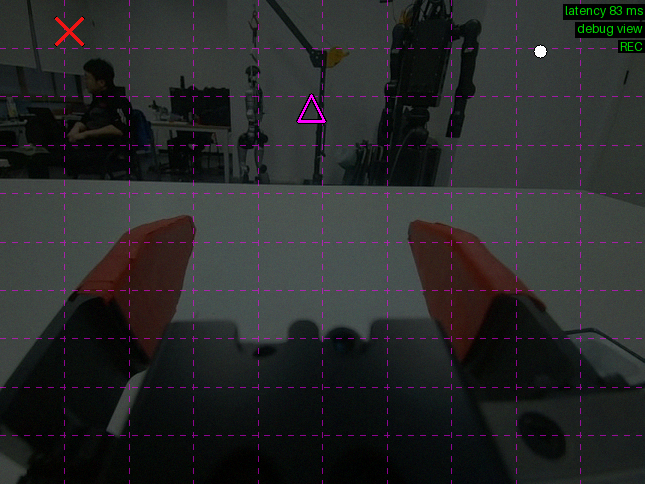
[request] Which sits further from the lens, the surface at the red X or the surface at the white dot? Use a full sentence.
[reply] When the surface at the white dot and the surface at the red X are compared by camera distance, the farther is the surface at the red X.
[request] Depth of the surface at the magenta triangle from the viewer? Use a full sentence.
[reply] The estimated depth of the surface at the magenta triangle from the camera is 2.56 m.
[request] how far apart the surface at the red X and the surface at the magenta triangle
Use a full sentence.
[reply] The surface at the red X and the surface at the magenta triangle sit about 2.53 m from each other.
